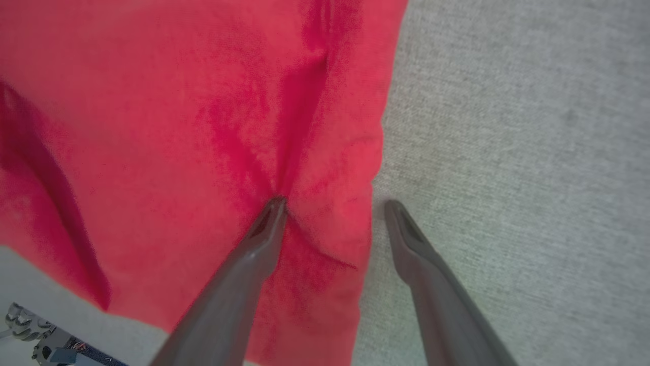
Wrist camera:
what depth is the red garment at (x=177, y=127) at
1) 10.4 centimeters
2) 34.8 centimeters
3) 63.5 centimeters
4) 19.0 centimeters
1
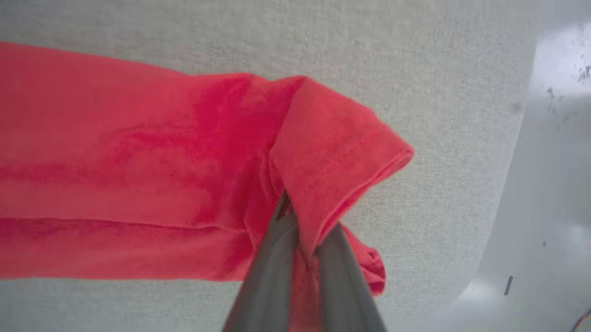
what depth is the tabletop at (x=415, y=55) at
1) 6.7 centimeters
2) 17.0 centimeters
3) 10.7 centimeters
2
